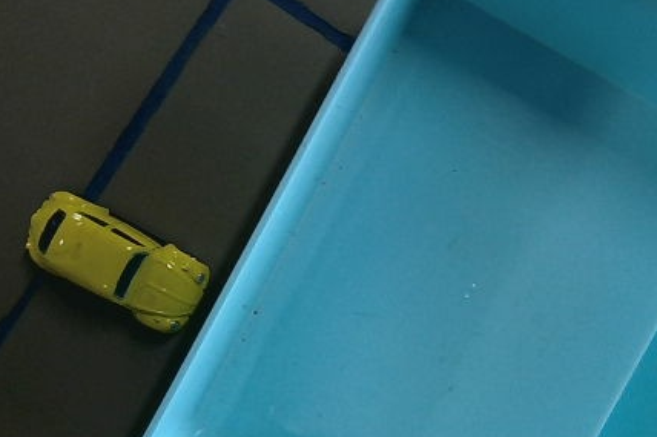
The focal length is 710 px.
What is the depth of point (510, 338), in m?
0.433
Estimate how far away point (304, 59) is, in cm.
42.6
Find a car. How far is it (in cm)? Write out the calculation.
Pixel: (80, 243)
Edge pixels: (32, 215), (196, 306)
Apparent span = √((196 - 32)² + (306 - 215)²) = 188 px
Physical span ≈ 10.6 cm
Distance from the camera = focal length · physical span / apparent span = 710 · 10.6 / 188 = 40.0 cm
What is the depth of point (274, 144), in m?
0.428
